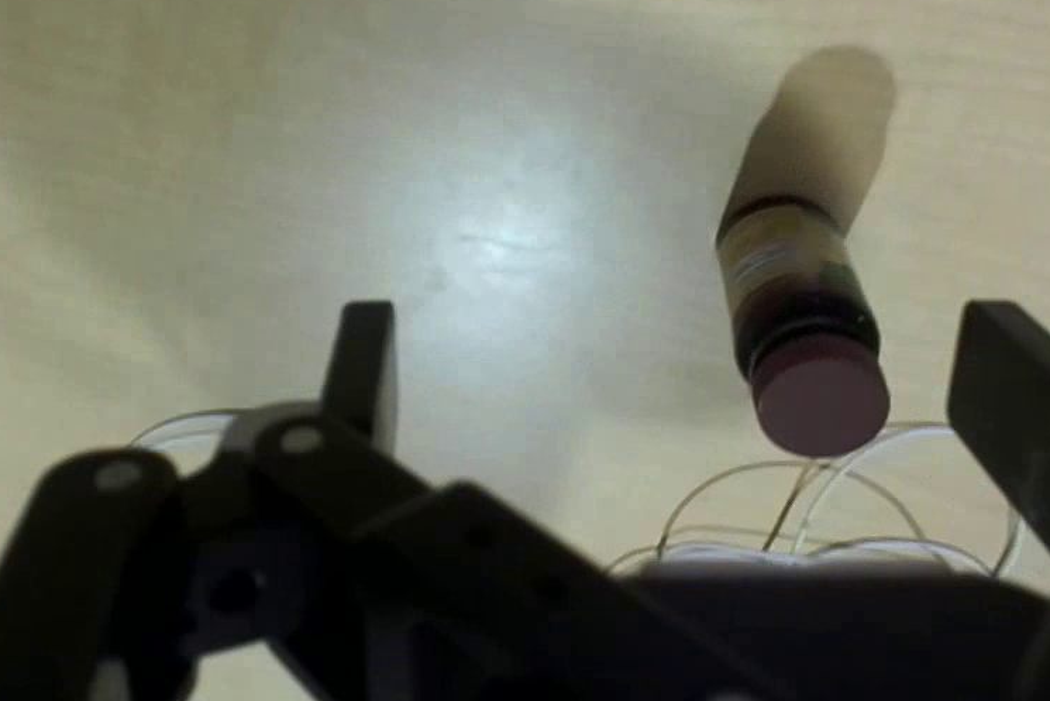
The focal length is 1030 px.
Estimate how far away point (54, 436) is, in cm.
48.2
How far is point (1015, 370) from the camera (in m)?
0.143
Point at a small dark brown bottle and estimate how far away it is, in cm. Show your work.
Location: (802, 320)
Edge pixels: (734, 348), (866, 304)
Span in the image = sqrt((866 - 734)^2 + (348 - 304)^2) = 139 px
True span ≈ 4.4 cm
Depth = focal length * true span / span in the image = 1030 * 4.4 / 139 = 32.6 cm
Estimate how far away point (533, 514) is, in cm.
48.3
